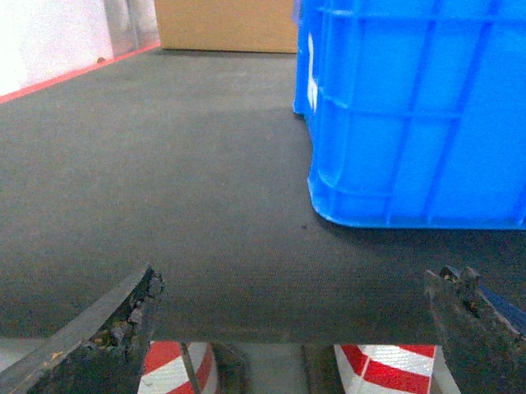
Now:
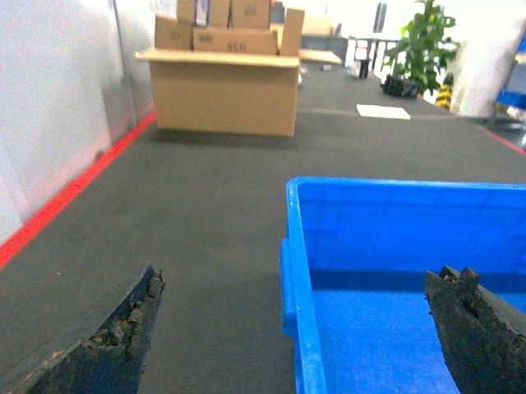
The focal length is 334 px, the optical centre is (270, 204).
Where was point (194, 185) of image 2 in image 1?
[197, 75]
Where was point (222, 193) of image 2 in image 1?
[226, 79]
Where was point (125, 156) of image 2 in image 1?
[127, 62]
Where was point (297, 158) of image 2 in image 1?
hidden
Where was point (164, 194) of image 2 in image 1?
[166, 79]
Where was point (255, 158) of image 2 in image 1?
[261, 63]
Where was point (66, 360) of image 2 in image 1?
on the gripper
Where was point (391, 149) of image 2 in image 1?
hidden
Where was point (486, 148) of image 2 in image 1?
hidden
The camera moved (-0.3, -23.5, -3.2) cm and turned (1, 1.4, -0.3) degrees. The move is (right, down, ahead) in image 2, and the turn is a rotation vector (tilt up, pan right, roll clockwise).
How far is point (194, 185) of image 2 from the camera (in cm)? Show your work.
Same point in image 1: (197, 75)
Lens distortion: small
Without the rotation = (197, 75) rotated by (-1, -1.4, 0.3) degrees = (190, 81)
Disparity in y = 81 − 185 = -104 px
Pixels from centre = 81 − 204 = -123 px
Depth = (focal length × move down − pixels from centre × move ahead) ÷ disparity = (334 × (-23.5) − (-123) × (-3.2)) ÷ (-104) = (-7849 − 393.6) ÷ (-104) = -8242.6 ÷ (-104) = 79.3 cm
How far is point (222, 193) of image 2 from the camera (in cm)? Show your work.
Same point in image 1: (226, 79)
Lens distortion: small
Without the rotation = (226, 79) rotated by (-1, -1.4, 0.3) degrees = (219, 85)
Disparity in y = 85 − 193 = -108 px
Pixels from centre = 85 − 204 = -119 px
Depth = (focal length × move down − pixels from centre × move ahead) ÷ disparity = (334 × (-23.5) − (-119) × (-3.2)) ÷ (-108) = (-7849 − 380.8) ÷ (-108) = -8229.8 ÷ (-108) = 76.2 cm
